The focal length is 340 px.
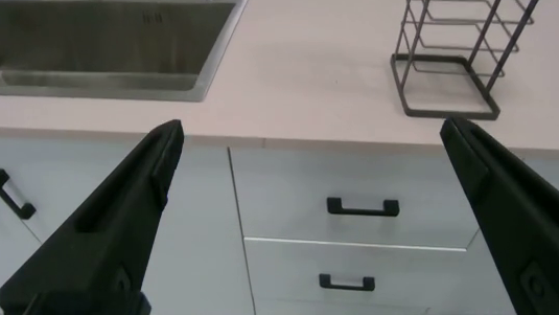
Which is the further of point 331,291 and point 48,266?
point 331,291

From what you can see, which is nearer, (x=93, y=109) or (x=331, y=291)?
(x=93, y=109)

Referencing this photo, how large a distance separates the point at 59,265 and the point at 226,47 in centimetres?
52.9

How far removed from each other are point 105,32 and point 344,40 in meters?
0.534

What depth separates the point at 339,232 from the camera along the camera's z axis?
537 mm

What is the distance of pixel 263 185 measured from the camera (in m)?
0.469

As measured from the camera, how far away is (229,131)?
401 mm

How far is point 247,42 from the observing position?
573 mm

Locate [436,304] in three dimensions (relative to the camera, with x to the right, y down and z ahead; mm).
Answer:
(320, 299, 689)

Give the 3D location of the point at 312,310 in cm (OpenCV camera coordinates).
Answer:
(7.2, 33.0, 74.1)

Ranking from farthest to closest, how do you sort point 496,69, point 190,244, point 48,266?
point 190,244 → point 496,69 → point 48,266

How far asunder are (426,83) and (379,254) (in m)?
0.287

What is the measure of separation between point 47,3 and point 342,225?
76.0cm

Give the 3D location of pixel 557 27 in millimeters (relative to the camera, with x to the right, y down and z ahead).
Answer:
(537, -251, 632)

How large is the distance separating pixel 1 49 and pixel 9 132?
1.755 feet

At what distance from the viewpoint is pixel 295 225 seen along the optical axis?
531 millimetres

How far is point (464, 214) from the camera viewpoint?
0.486m

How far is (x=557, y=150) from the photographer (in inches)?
14.82

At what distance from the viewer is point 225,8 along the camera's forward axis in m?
0.711

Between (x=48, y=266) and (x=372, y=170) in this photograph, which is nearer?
(x=48, y=266)

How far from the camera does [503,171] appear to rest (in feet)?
0.313

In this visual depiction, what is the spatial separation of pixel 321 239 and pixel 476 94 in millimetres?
312

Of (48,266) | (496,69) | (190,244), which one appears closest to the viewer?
(48,266)
